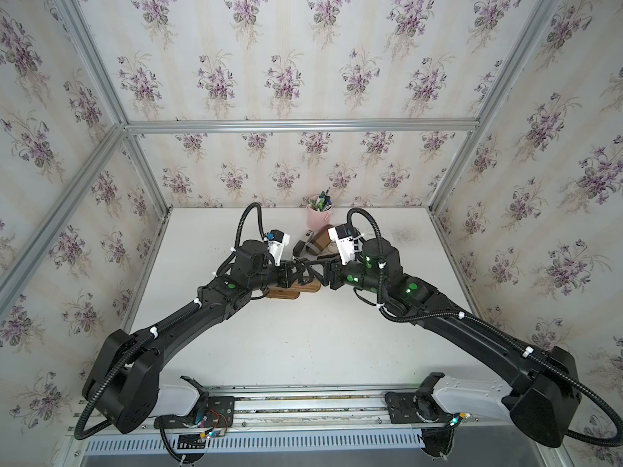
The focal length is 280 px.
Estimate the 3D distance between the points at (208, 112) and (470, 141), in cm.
91.1
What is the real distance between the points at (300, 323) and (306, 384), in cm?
17.4
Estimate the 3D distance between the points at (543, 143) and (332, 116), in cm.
59.6
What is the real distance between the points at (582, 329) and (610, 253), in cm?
18.7
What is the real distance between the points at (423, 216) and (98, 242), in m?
1.200
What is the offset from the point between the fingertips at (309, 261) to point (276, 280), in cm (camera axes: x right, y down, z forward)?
-8.5, 4.5, -2.6
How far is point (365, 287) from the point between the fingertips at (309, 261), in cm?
16.6
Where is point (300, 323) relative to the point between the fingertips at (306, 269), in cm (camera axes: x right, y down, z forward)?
-1.3, 18.5, 11.3
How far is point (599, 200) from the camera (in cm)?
62.9
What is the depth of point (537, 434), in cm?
43.2
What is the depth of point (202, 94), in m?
0.896
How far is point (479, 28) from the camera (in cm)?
78.3
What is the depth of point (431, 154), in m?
1.082
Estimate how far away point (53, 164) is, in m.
0.691
